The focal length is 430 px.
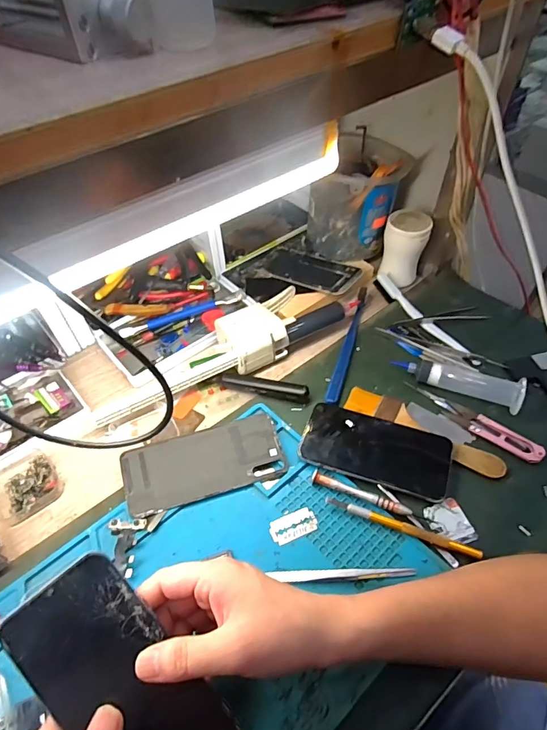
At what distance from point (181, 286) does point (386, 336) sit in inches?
10.34

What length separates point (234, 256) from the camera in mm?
642

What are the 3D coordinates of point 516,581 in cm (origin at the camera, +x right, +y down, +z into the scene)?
(16.5, 14.7, 27.5)

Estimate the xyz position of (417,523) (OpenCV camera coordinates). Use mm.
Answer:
(129, 142, 367)

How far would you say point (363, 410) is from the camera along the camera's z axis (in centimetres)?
44.5

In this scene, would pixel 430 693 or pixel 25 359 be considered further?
pixel 25 359

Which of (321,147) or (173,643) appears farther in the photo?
(321,147)

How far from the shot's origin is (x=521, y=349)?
0.495 m

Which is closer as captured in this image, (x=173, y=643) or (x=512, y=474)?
(x=173, y=643)

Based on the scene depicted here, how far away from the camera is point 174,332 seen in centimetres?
54.7

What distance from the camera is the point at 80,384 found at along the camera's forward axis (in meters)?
0.494

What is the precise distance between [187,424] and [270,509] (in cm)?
13.3

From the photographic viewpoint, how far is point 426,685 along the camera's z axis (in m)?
0.285

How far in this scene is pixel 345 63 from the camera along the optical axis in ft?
0.979

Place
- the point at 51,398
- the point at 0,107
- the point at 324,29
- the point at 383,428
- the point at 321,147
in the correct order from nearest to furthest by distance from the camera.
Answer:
the point at 0,107
the point at 324,29
the point at 321,147
the point at 383,428
the point at 51,398

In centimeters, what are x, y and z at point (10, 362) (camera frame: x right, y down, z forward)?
(-30.6, 0.0, 50.3)

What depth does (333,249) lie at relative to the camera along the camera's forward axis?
0.602 metres

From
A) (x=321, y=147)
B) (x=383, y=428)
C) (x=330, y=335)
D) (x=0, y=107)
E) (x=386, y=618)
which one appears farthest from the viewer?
(x=330, y=335)

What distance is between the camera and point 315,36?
281 millimetres

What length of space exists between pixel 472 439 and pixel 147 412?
1.123 feet

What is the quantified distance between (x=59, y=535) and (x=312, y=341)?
0.342 meters

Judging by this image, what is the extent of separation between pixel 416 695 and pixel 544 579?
0.403 ft

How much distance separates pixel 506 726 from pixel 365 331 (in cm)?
49.1
